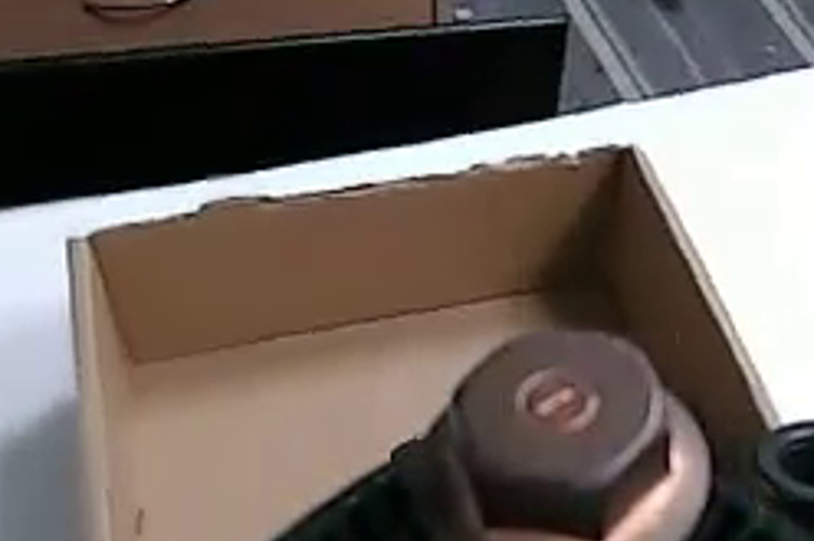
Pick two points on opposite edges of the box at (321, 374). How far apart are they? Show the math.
Physical size ~ 15.8 cm
Edges: (82, 456), (687, 250)
Apparent size = sqrt((687 - 82)**2 + (456 - 250)**2) = 639 px
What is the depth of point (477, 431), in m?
0.113
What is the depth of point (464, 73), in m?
1.171
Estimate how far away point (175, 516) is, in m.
0.377
